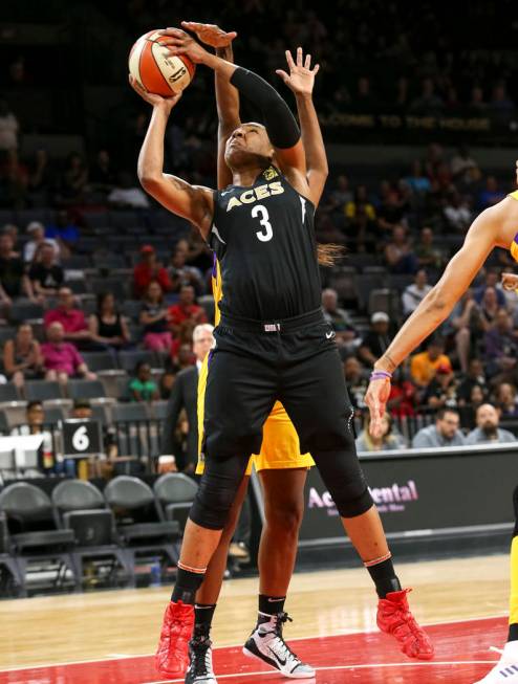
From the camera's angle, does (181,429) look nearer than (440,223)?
Yes

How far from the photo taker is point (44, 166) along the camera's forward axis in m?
19.2

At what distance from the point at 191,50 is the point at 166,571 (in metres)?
6.66

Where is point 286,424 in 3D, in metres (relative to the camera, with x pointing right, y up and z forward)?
(0.12, -0.35, 5.45)

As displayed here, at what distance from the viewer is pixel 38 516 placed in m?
10.8

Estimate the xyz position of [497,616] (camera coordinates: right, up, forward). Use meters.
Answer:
(1.35, -1.55, 7.31)

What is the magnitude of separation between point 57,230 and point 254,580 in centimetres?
852

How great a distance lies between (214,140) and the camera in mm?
20922

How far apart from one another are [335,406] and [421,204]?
56.3 feet

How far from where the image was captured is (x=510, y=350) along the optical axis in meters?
16.9

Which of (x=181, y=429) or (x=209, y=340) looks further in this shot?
(x=181, y=429)

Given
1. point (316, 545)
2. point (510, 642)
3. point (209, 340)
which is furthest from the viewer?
point (316, 545)

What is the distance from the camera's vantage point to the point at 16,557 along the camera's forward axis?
10.5 m

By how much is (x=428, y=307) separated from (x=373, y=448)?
7.40 m

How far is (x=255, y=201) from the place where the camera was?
17.1 ft

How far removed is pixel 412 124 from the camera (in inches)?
936

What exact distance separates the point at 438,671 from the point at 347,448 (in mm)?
985

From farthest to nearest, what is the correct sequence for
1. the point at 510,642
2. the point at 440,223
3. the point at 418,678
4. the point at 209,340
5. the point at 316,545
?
1. the point at 440,223
2. the point at 316,545
3. the point at 209,340
4. the point at 418,678
5. the point at 510,642

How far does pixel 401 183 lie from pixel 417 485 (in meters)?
11.1

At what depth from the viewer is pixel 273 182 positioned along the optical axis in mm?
5277

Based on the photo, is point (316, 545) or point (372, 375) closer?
point (372, 375)

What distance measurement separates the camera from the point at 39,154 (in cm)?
1892

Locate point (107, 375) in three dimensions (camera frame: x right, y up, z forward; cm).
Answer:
(-168, -37, 1432)
